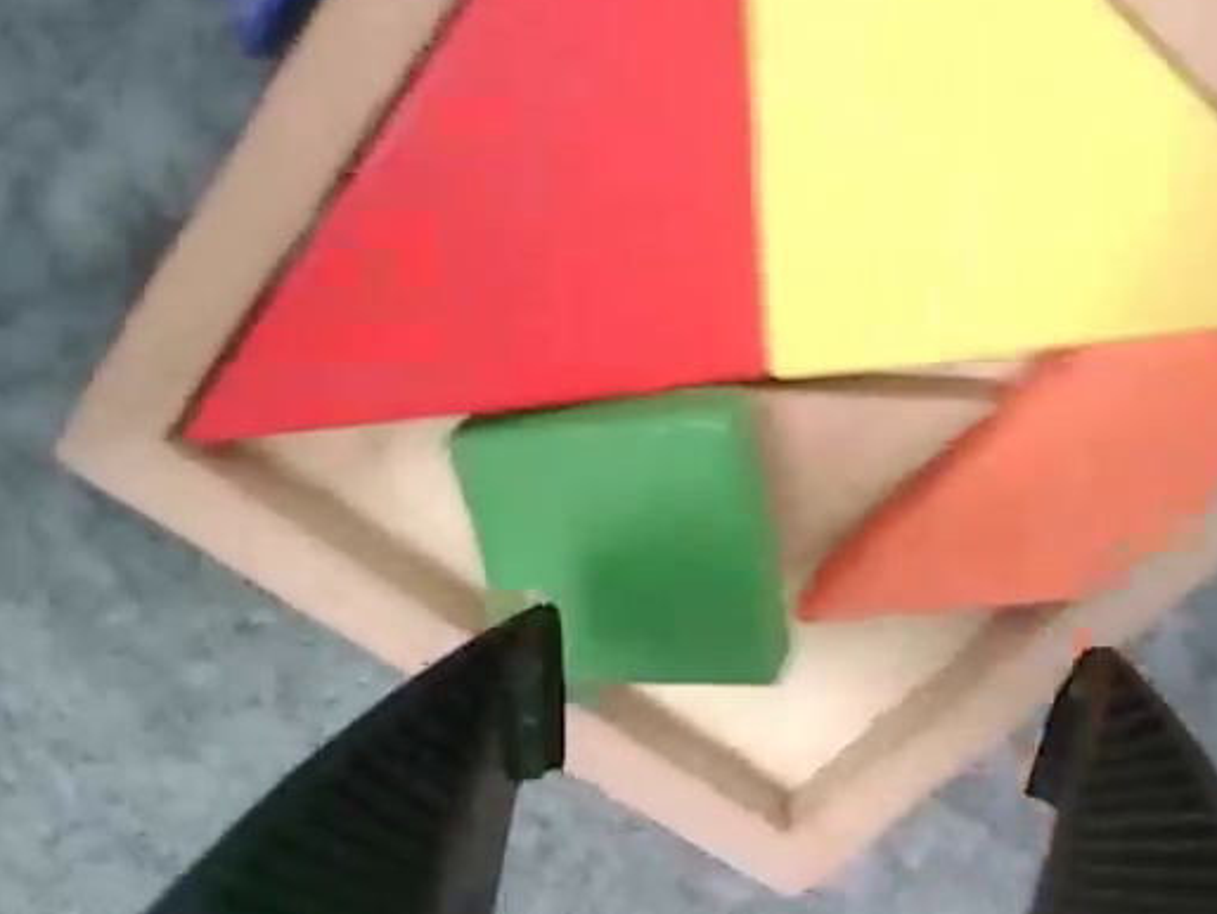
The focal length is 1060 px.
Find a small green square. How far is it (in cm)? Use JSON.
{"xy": [626, 533], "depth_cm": 12.9}
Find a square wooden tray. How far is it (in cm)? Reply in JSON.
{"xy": [261, 529], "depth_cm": 13.9}
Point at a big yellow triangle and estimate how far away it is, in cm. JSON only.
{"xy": [993, 171], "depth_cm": 11.5}
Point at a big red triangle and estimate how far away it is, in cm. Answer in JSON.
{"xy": [545, 219], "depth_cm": 11.8}
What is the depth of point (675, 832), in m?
0.171
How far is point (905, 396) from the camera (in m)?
0.130
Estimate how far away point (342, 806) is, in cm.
9.4
